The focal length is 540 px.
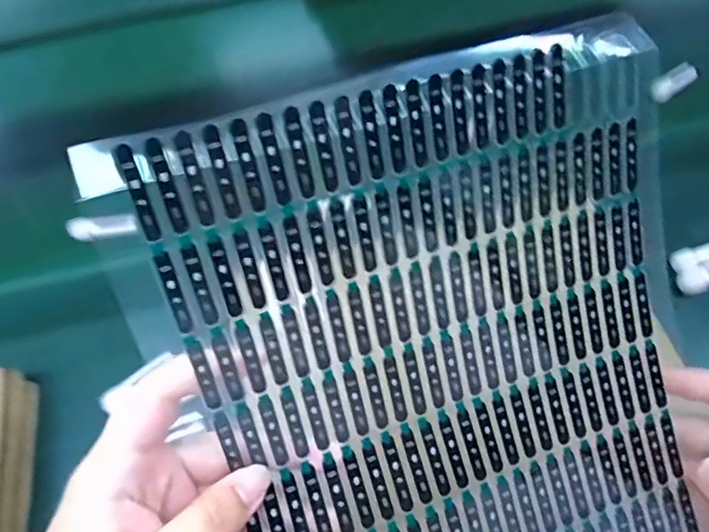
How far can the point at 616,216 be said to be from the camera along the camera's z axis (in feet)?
0.79

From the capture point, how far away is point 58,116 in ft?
3.68

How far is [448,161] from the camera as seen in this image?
0.679 feet

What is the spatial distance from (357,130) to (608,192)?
0.12 meters

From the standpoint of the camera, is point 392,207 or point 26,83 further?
point 26,83

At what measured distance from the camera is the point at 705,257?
0.48m

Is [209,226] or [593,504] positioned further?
[593,504]

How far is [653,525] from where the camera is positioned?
264 millimetres

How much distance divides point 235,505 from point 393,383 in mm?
79

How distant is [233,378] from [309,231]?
65 mm

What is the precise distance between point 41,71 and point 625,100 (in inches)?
45.93

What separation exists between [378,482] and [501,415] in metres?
0.06

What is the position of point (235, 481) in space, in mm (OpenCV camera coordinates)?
(-47, 85, 221)

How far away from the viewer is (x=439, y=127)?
20.1cm

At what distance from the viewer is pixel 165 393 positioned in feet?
0.68

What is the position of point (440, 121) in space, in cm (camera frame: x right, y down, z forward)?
(3.3, -5.5, 20.0)

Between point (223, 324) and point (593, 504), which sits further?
point (593, 504)

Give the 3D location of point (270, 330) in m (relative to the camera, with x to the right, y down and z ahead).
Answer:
(-0.032, 0.024, 0.211)

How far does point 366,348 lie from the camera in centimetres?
22.7

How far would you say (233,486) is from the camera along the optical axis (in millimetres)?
219

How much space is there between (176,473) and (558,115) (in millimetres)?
211

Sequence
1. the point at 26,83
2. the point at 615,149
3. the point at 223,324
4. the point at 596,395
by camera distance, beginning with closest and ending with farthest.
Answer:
1. the point at 223,324
2. the point at 615,149
3. the point at 596,395
4. the point at 26,83

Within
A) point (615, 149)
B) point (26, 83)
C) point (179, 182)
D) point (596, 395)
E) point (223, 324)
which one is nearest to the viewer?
point (179, 182)
